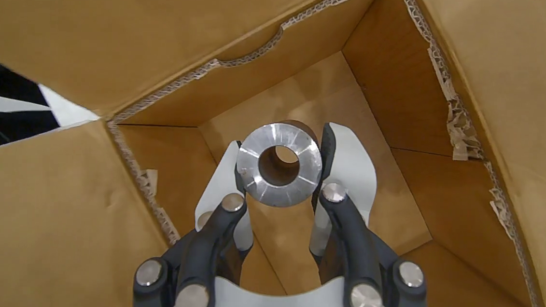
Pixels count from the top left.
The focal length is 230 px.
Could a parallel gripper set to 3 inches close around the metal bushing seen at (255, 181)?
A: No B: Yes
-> B
